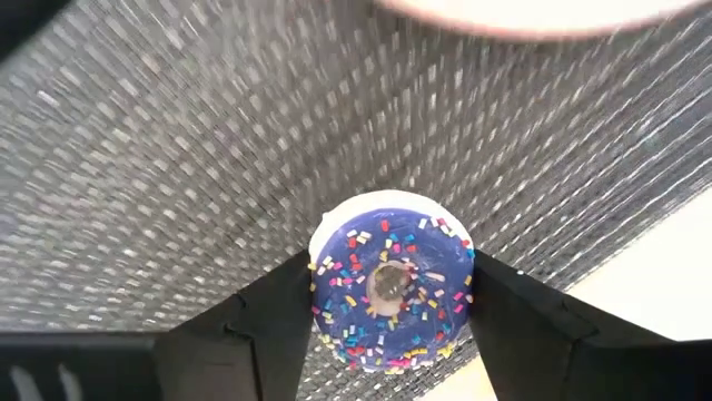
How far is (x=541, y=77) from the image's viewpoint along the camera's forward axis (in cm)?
12.0

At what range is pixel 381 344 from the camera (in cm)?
9.4

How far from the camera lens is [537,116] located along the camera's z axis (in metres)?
0.123

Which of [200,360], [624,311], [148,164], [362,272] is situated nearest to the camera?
[200,360]

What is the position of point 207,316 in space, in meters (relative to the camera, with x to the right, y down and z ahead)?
(-0.027, 0.020, 0.065)

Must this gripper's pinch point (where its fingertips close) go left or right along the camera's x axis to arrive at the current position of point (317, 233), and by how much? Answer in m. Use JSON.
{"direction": "left", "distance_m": 0.021}

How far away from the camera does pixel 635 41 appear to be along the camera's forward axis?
0.119 meters

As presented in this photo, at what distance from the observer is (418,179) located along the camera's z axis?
12.6 centimetres

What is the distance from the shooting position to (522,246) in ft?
0.443

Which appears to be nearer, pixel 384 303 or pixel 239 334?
pixel 239 334

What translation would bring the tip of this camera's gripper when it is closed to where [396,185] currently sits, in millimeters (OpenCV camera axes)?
(3, -26, 17)

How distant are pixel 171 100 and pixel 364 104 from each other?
62mm

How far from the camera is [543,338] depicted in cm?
6.6

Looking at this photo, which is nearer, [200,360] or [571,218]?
[200,360]

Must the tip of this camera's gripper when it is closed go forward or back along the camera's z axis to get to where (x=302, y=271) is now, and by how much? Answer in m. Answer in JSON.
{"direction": "back", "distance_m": 0.022}

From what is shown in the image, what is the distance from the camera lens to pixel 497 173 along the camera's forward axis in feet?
0.418

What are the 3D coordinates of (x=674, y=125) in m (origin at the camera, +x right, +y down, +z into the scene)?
(0.112, -0.028, 0.127)

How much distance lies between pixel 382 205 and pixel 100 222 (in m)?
0.102

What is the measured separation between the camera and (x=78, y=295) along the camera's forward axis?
13.1cm

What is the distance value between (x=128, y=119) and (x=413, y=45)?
0.095 m

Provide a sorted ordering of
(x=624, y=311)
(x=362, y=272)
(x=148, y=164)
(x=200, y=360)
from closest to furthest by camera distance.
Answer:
1. (x=200, y=360)
2. (x=362, y=272)
3. (x=148, y=164)
4. (x=624, y=311)

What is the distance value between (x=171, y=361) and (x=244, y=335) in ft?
0.071

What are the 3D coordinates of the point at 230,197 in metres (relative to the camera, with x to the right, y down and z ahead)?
(-0.044, -0.002, 0.125)

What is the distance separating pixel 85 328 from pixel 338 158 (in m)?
0.115

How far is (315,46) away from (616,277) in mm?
143

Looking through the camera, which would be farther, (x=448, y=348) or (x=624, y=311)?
(x=624, y=311)

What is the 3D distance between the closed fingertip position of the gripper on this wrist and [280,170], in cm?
5.0
